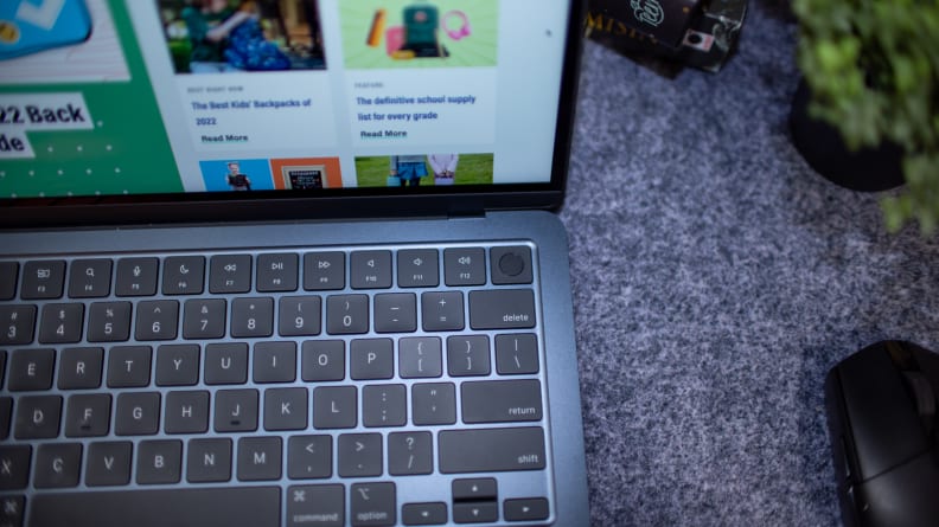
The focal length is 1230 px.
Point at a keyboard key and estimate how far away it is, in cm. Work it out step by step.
Position in the image: (491, 450)
Endpoints: (439, 452), (543, 448)
Size in the image = sqrt((543 - 439)^2 + (452 - 448)^2) = 104 px
Actual size: about 4.1 cm
Distance from the camera = focal length * actual size / size in the image = 1230 * 4.1 / 104 = 48.5 cm
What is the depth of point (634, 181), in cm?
56.1
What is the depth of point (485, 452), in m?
0.484
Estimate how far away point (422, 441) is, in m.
0.484
